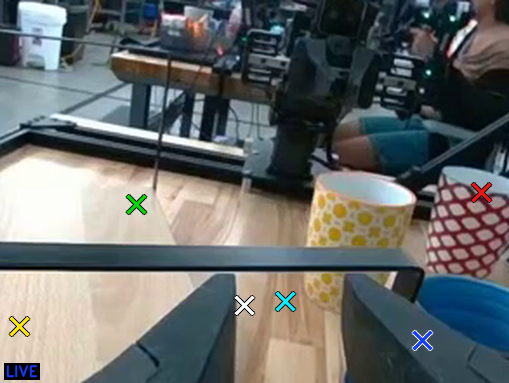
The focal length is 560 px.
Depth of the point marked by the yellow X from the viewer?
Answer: 12.6 inches
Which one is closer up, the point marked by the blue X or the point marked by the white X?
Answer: The point marked by the blue X
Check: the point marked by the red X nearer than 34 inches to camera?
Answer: Yes
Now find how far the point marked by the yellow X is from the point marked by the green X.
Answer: 8.4 inches
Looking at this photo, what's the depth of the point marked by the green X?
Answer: 20.5 inches
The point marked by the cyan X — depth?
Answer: 19.2 inches
